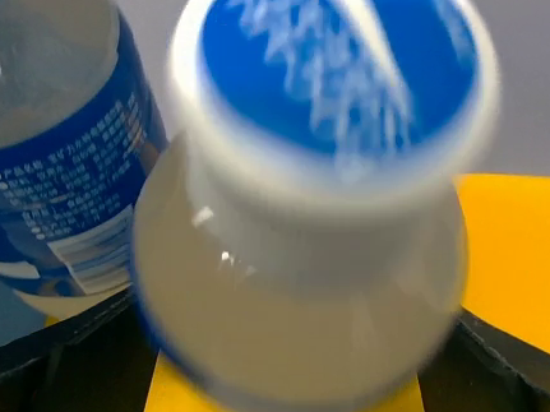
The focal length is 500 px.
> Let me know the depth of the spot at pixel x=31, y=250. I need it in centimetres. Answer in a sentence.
The camera is separated from the spot at pixel x=31, y=250 by 12.4 cm.
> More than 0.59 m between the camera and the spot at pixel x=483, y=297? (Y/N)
N.
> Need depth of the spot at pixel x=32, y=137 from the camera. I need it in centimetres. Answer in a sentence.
The range from the camera to the spot at pixel x=32, y=137 is 10.1 cm.
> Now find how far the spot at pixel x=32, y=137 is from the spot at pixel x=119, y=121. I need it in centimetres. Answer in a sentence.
Measured point to point, the spot at pixel x=119, y=121 and the spot at pixel x=32, y=137 are 2.0 cm apart.
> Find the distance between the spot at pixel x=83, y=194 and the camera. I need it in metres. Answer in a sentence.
The z-distance from the camera to the spot at pixel x=83, y=194 is 0.117 m.
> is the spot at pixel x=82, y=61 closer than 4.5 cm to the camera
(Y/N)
N.
